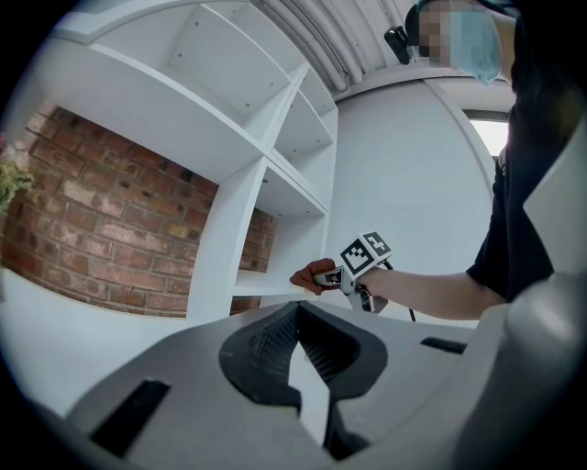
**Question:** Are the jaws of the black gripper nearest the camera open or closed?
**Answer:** Partly open

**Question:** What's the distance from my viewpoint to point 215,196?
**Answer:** 368 mm.

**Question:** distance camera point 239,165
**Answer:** 289 mm.

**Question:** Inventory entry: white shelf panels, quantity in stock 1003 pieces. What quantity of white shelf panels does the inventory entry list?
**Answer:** The entry lists 1003 pieces.

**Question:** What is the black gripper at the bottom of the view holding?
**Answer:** Nothing visible

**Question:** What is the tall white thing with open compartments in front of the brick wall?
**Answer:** It is a white shelving unit.

